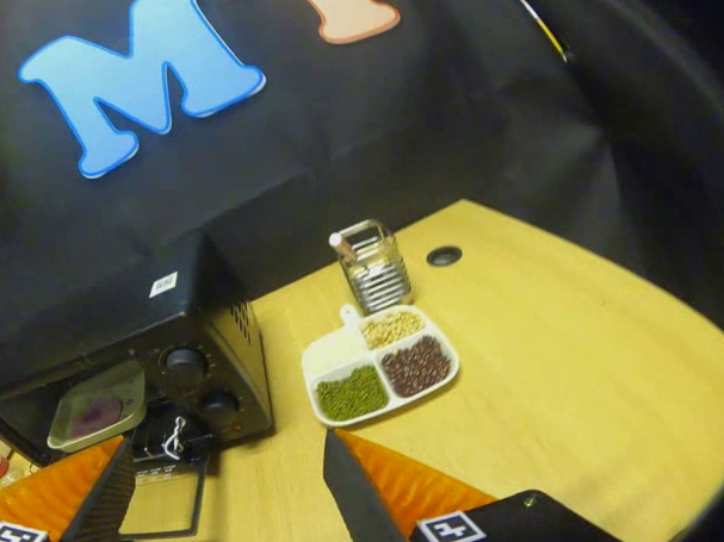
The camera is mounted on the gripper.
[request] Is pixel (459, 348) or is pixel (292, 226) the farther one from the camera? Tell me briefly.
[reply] Looks like pixel (292, 226).
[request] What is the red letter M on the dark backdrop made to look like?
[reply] The M is blue, not red.
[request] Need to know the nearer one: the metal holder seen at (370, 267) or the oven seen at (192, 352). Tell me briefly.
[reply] That's the oven.
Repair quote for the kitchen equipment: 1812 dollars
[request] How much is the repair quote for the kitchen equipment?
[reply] 1812 dollars
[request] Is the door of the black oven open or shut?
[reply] The oven door is open.
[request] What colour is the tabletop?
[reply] The tabletop is a yellowish light wood colour.
